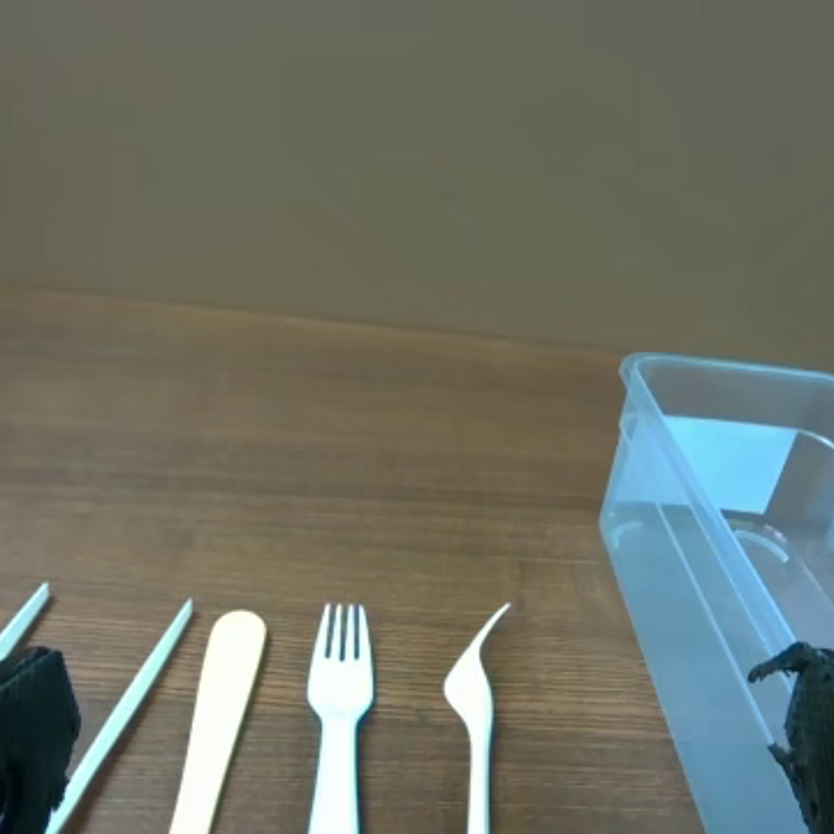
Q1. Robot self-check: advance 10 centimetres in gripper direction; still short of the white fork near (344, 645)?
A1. yep

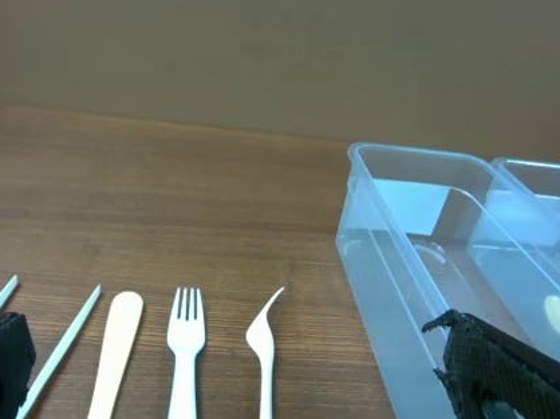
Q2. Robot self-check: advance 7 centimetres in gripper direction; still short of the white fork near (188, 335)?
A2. yep

